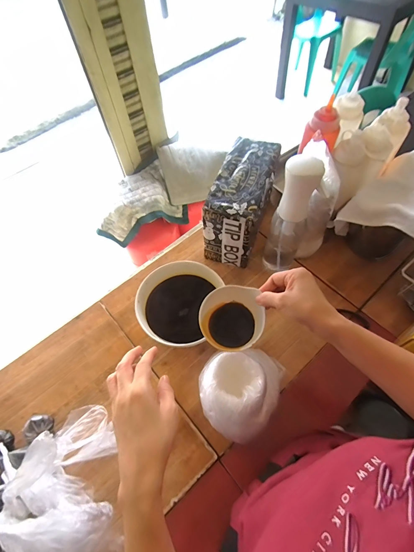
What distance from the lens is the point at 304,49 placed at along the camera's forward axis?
2196 millimetres

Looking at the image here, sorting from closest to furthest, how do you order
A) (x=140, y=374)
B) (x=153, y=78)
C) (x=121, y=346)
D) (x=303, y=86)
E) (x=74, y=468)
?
(x=140, y=374) < (x=74, y=468) < (x=121, y=346) < (x=153, y=78) < (x=303, y=86)

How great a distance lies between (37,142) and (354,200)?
2.585 meters

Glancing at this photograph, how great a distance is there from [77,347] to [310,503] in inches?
19.70

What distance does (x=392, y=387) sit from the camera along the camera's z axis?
1.212ft

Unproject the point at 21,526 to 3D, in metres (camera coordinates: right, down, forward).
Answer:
(-0.235, 0.317, 0.363)

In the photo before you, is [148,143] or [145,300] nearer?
[145,300]

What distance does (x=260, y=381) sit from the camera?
1.455ft

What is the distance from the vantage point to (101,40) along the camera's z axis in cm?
86.9

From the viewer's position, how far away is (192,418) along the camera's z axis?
20.24 inches

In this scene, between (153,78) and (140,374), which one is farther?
(153,78)

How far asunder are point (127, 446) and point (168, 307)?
0.943 feet

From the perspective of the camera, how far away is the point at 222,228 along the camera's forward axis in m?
0.567

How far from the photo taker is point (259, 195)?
1.800ft

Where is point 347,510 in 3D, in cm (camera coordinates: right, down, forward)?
(10.6, 17.7, 21.6)

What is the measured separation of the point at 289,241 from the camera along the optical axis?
61.0cm

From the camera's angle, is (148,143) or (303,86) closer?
(148,143)

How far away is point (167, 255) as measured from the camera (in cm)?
69.2

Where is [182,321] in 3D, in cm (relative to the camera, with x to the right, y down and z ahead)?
(-4.9, 8.9, 56.0)

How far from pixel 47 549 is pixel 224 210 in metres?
0.548

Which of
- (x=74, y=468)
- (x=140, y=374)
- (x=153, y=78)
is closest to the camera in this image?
(x=140, y=374)

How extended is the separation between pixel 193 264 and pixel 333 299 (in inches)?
12.48

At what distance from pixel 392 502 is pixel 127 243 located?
1.170 meters
